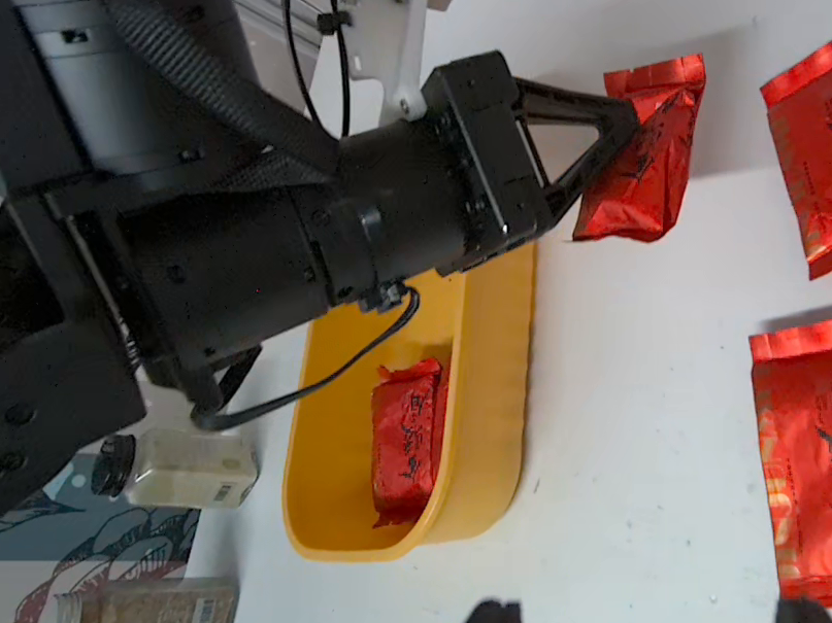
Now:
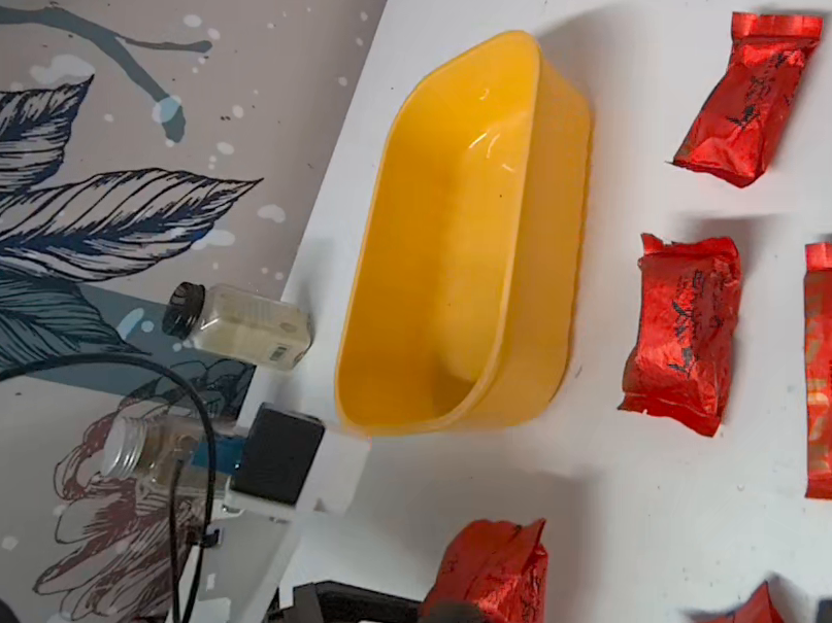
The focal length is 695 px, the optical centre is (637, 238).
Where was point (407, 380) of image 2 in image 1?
[358, 502]
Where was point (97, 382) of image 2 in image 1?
[27, 550]
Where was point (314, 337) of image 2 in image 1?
[261, 468]
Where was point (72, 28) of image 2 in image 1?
out of view
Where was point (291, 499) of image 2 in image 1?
moved
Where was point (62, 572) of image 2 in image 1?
out of view
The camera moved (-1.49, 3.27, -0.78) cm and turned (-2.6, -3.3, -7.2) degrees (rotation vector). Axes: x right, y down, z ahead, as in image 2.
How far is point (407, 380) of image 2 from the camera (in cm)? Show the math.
Same point in image 1: (358, 502)
Lens distortion: small, but non-square pixels can throw off triangulation
Estimated depth ≈ 47.4 cm
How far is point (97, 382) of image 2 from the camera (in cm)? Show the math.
Same point in image 1: (27, 550)
Lens distortion: small, but non-square pixels can throw off triangulation
Estimated depth ≈ 63.4 cm
